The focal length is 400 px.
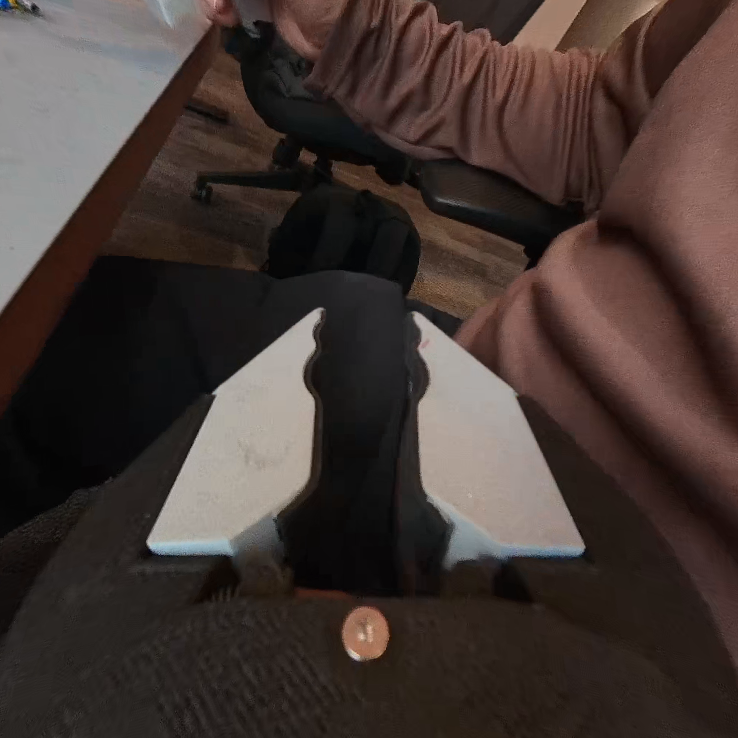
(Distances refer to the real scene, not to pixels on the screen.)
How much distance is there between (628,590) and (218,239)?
128.1 centimetres

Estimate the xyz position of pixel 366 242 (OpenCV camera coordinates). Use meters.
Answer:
(-0.007, -0.249, 0.765)

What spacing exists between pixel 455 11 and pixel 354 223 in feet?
2.305

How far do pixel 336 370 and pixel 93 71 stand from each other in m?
0.191

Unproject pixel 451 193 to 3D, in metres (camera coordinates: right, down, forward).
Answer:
(0.061, -0.133, 0.295)

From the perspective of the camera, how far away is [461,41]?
281 millimetres

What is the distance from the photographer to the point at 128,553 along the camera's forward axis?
0.063 m

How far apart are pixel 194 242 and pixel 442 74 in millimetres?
1011

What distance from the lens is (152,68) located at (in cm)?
21.6

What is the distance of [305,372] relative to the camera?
0.101 m

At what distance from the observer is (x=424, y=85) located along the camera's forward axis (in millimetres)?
286

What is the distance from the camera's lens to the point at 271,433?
8.4 cm

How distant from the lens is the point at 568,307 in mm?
174

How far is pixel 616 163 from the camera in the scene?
0.282 meters

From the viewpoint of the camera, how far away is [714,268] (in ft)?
0.445

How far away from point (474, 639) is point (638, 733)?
18 millimetres

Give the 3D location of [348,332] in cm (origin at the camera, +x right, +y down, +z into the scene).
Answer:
(-1.3, -2.4, 24.9)

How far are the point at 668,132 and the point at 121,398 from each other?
0.287 metres
